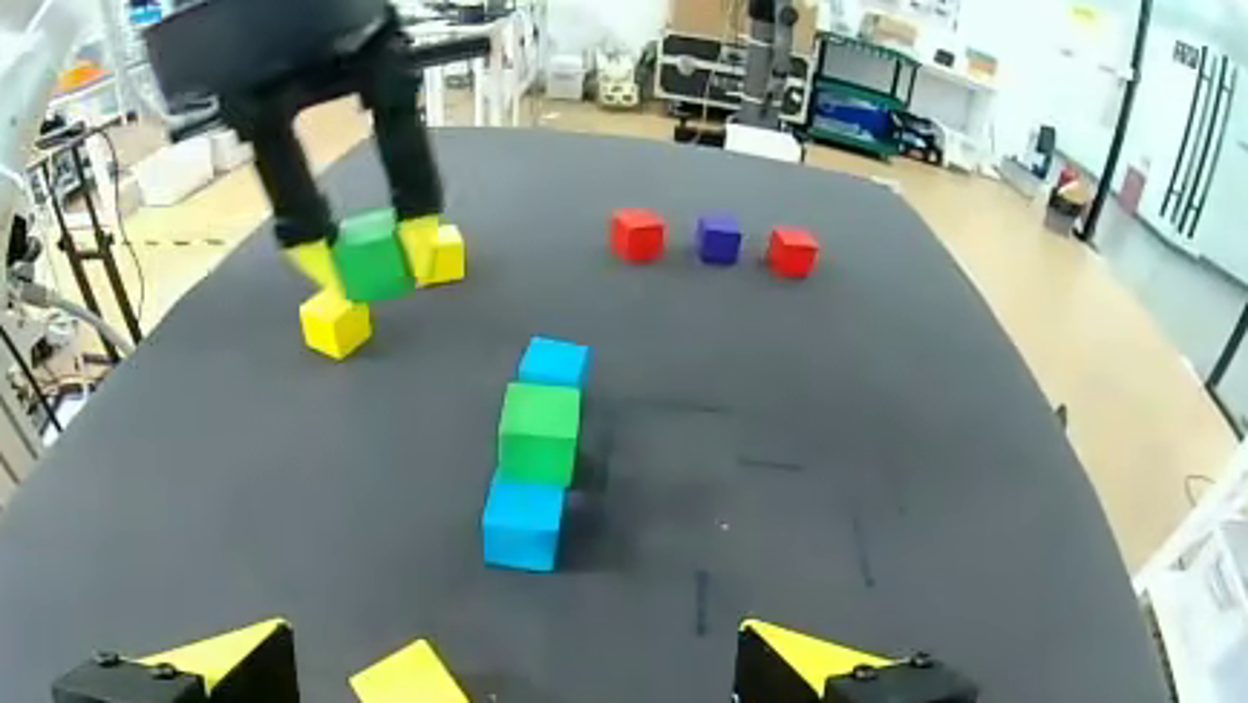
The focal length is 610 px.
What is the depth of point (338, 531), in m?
0.265
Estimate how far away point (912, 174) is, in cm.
313.3
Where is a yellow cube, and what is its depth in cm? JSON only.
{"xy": [413, 698], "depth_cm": 18.1}
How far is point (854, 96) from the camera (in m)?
3.247
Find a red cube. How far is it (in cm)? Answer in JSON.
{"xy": [638, 234], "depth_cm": 43.9}
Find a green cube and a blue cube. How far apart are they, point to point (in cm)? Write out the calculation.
Green cube: pixel (540, 416), depth ≈ 23.8 cm
Blue cube: pixel (523, 522), depth ≈ 23.6 cm
Difference across the image ≈ 4.2 cm
Depth difference = 23.8 - 23.6 = 0.2 cm
Straight-line distance = √(difference across the image² + depth difference²) = √(4.2² + 0.2²) = 4.2 cm
